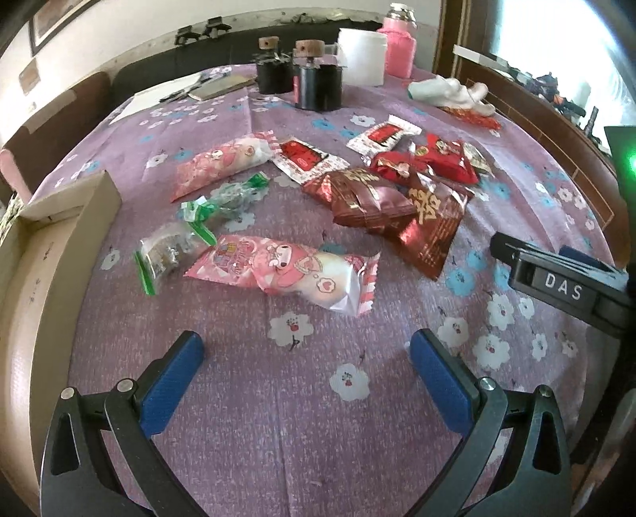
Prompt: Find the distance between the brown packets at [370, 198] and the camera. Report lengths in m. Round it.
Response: I'd say 0.13 m.

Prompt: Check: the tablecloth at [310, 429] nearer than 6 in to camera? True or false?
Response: True.

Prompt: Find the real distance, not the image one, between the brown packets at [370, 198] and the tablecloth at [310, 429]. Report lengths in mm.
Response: Somewhere around 118 mm.

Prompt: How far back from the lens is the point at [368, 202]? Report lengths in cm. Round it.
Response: 13 cm, roughly.

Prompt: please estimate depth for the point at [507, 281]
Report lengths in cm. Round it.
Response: Approximately 12 cm.

